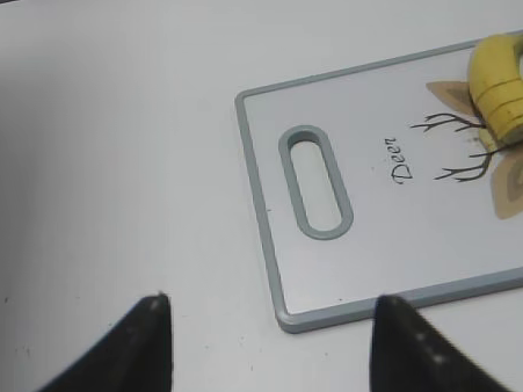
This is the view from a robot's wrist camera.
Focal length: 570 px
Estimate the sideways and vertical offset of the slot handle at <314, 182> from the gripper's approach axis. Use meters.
Right: 0.037 meters; down: 0.073 meters.
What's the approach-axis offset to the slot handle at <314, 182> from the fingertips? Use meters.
~0.298 meters.
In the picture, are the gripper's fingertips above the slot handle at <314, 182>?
No.
